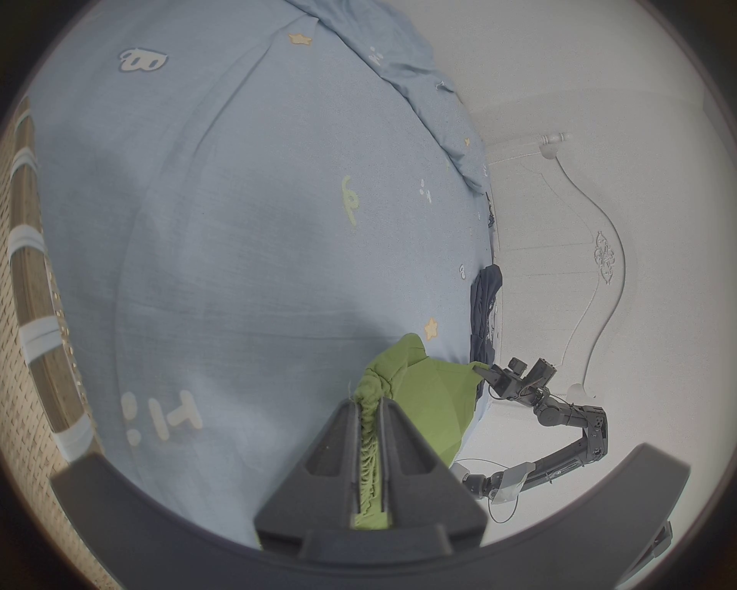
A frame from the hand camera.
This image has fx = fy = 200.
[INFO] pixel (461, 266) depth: 18.1 in
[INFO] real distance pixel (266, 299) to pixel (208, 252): 1.9 in
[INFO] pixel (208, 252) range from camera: 3.9 in
